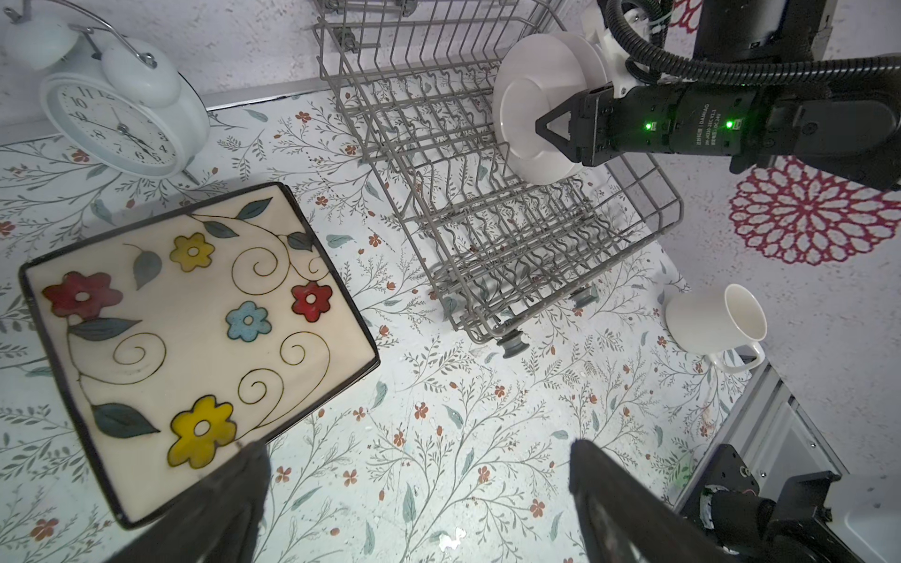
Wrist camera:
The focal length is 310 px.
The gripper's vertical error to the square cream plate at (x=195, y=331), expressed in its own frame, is 2.9 inches down.
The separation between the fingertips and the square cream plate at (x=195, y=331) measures 10.5 inches.
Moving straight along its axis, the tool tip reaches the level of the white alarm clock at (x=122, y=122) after 10.3 inches.
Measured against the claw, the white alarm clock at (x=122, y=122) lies left.
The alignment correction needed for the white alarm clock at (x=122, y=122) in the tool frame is 10.7 inches left and 3.1 inches up.
